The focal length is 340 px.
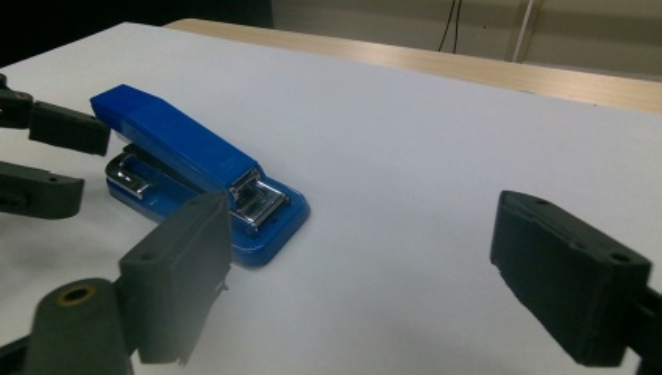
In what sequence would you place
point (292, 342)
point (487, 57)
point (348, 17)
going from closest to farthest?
1. point (292, 342)
2. point (487, 57)
3. point (348, 17)

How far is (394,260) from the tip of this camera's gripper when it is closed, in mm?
59

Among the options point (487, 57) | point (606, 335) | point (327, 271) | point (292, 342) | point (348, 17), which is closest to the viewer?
point (606, 335)

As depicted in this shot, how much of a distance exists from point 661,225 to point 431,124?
0.133 m

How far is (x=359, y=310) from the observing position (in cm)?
14.4

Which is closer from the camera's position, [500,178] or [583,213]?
[583,213]

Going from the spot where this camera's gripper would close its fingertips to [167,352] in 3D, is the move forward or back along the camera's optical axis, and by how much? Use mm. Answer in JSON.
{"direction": "back", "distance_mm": 47}

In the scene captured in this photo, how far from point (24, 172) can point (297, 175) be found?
132mm

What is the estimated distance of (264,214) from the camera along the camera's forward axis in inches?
6.56

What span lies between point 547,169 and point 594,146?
41 mm

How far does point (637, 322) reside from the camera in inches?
2.45

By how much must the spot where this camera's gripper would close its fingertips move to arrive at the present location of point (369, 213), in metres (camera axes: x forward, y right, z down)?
(0.072, 0.012, 0.005)

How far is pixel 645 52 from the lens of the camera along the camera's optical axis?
41.09 inches

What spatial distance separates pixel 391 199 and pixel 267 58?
23.8cm

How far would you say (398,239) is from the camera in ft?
0.555

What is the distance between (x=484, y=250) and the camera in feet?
0.526

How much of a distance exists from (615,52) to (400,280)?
1.367 metres

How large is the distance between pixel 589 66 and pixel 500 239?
1398 mm

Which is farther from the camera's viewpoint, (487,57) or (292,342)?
(487,57)

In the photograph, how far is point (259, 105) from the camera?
28.2cm

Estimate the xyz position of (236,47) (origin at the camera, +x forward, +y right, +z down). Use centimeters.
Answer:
(38.3, -10.6, -16.0)

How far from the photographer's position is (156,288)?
0.062m

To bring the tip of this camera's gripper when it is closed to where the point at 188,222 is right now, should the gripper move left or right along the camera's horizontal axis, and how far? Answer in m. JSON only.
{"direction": "left", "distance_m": 0.041}

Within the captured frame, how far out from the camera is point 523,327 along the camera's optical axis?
0.436 feet

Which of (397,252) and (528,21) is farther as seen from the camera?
(528,21)

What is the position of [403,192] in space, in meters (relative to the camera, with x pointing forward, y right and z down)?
(0.193, 0.042, 0.003)

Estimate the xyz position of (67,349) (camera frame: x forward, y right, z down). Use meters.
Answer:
(0.046, -0.036, 0.022)
